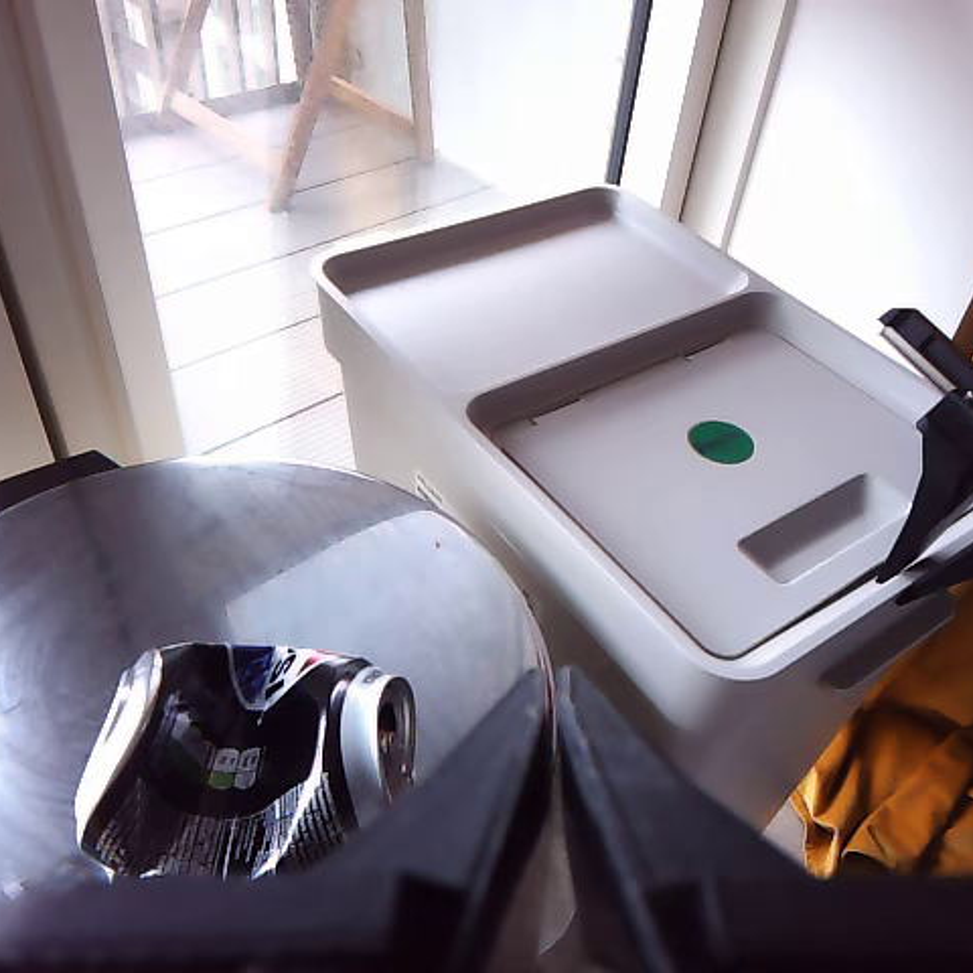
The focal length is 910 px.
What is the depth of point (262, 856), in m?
0.290
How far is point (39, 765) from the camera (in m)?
0.345
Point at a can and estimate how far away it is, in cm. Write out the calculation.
Location: (244, 759)
Endpoints: (90, 760), (412, 760)
Span in the image = 412 - 90 = 322 px
Real span ~ 10.4 cm
Depth = focal length * real span / span in the image = 910 * 10.4 / 322 = 29.4 cm
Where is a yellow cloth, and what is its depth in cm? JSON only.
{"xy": [949, 779], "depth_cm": 103.2}
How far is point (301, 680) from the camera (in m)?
0.332
